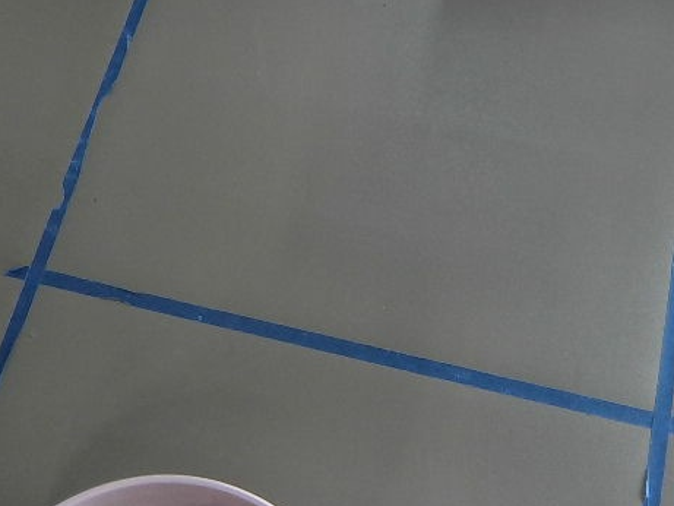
<question>closer one? the point at <139, 15> / the point at <123, 461></question>
<answer>point at <123, 461></answer>
<question>The point at <97, 214> closer than 0.6 metres to the lens?</question>
<answer>Yes</answer>
<question>Estimate how far the point at <97, 214> lies from the point at <139, 15> in the physical scene. Give it in m.</question>
<answer>0.150</answer>
<question>Estimate the camera's range to the point at <557, 225>. Give it in m.</question>
<answer>0.429</answer>
